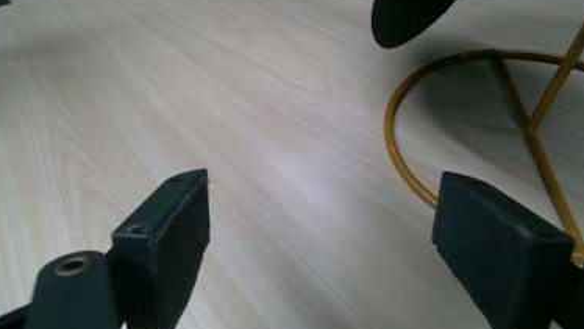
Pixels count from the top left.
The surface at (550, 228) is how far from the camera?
6.7 cm
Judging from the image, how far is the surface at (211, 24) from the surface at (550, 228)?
33.1 cm
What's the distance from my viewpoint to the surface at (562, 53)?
23.8 cm
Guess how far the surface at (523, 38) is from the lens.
25.5 cm
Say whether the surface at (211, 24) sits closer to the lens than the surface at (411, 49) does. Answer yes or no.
no
